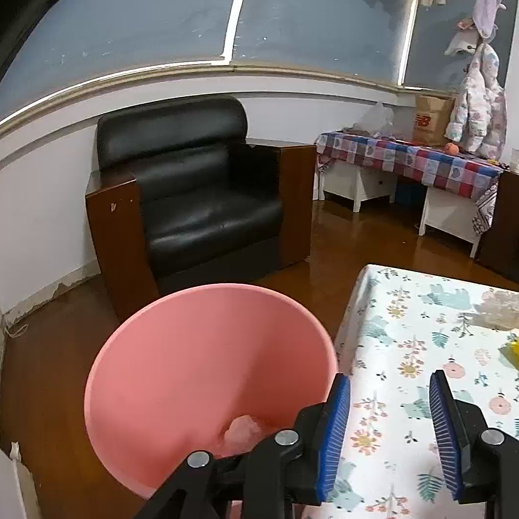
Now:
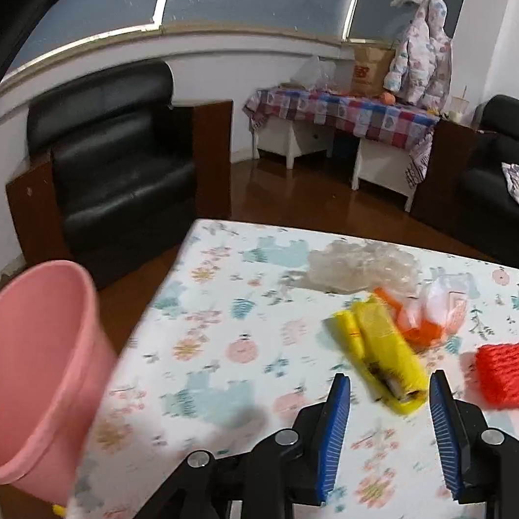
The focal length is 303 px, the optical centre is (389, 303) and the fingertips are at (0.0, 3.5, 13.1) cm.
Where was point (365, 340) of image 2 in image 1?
out of view
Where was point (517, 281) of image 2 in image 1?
out of view
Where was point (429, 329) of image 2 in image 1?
out of view
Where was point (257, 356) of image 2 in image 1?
[465, 374]
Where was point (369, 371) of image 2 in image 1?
out of view
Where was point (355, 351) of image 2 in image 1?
out of view
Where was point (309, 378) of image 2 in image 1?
[504, 387]
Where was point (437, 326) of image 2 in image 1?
out of view
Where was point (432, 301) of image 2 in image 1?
out of view
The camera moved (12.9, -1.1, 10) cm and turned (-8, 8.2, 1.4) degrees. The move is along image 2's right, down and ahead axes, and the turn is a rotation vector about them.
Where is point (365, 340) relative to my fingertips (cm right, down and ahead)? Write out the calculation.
Match in image 1: out of view, so can't triangulate
Depth ≈ 21.7 cm
Right of the camera = (x - centre x) × depth / focal length = (365 - 389) × 21.7 / 303 = -1.7 cm
Down from the camera = (y - centre y) × depth / focal length = (340 - 303) × 21.7 / 303 = 2.6 cm
From the fingertips = (right, down, depth) - fingertips = (-1.7, 2.6, 21.7) - (0.0, 3.5, 13.1) = (-1.7, -0.9, 8.6) cm
Would closing now pinch that exact spot? no
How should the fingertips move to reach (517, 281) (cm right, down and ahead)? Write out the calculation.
Match in image 1: out of view, so can't triangulate
Depth ≈ 33.5 cm
Right of the camera ≈ 15.2 cm
Down from the camera ≈ -2.7 cm
From the fingertips = (right, down, depth) - fingertips = (15.2, -2.7, 33.5) - (0.0, 3.5, 13.1) = (15.2, -6.2, 20.4) cm
Would closing now pinch that exact spot? no
